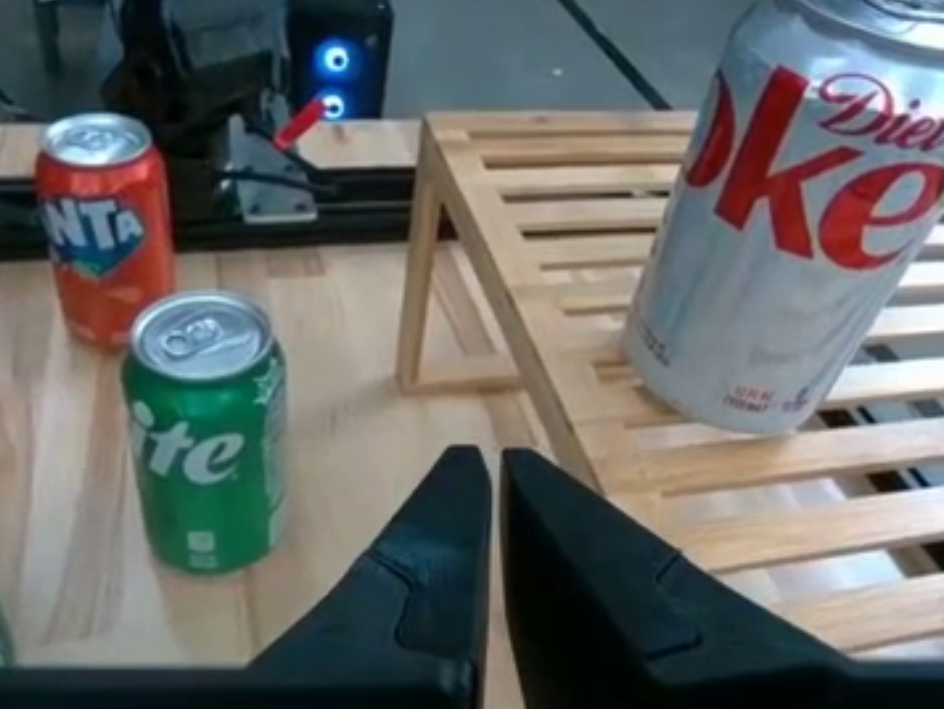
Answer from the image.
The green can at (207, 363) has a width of 2 inches.
